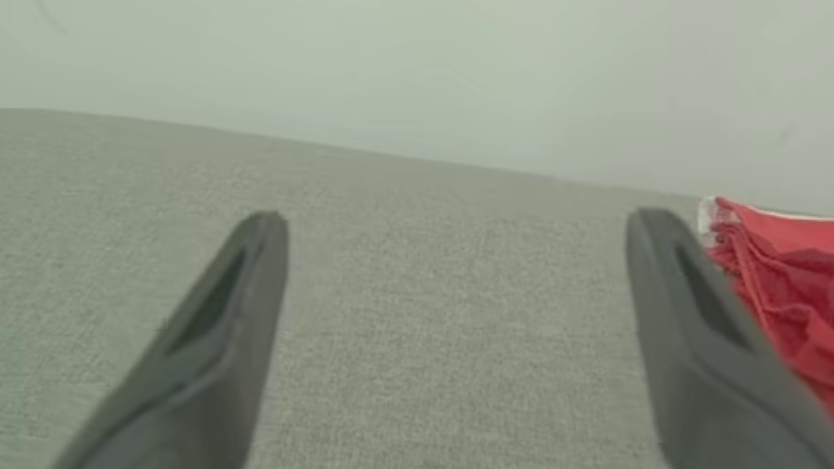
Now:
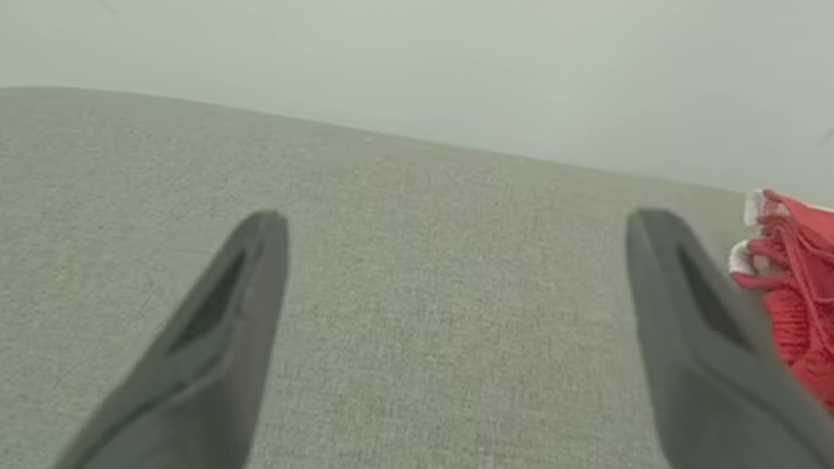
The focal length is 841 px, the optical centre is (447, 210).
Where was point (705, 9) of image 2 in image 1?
[658, 15]
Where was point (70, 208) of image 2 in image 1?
[8, 235]
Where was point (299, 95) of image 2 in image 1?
[252, 109]
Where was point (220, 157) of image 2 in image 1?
[166, 178]
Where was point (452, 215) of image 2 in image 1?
[403, 231]
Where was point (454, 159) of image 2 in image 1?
[407, 173]
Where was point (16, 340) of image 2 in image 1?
out of view
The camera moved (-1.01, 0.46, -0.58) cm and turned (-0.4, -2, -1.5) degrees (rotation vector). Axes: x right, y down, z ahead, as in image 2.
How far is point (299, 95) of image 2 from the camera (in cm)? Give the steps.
Match in image 1: (252, 109)
Lens distortion: small
Without the rotation = (252, 109) rotated by (0.4, 2, 1.5) degrees = (285, 99)
Parallax in x = 285 - 299 = -14 px
Pixels from centre = 285 - 447 = -162 px
Depth = (focal length * move right - pixels from centre * move ahead) / parallax = (841 * (-1.01) - (-162) * (-0.58)) / (-14) = (-849.41 - 93.96) / (-14) = -943.37 / (-14) = 67.4 cm
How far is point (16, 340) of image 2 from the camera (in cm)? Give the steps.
Match in image 1: out of view, so can't triangulate
Estimated depth ~ 29.5 cm
